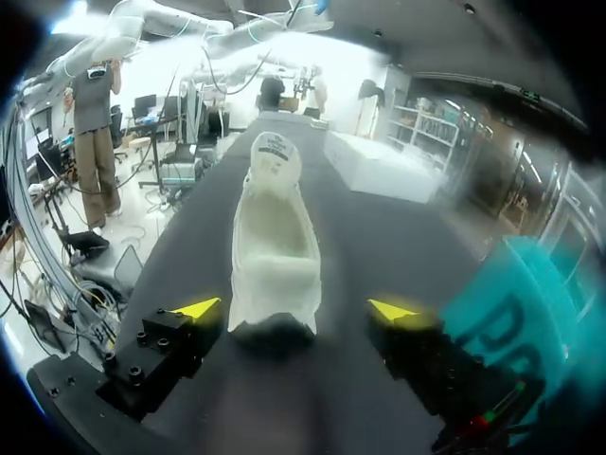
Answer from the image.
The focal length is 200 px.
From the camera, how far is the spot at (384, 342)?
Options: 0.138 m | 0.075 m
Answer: 0.075 m
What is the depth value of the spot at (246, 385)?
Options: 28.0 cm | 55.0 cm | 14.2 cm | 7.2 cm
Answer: 14.2 cm
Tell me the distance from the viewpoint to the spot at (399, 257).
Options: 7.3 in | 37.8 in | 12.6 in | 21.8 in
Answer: 12.6 in
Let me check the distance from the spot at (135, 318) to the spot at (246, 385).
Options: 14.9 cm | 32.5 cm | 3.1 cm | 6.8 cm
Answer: 14.9 cm
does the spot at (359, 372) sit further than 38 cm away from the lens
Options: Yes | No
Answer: No
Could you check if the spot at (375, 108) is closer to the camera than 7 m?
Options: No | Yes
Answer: Yes
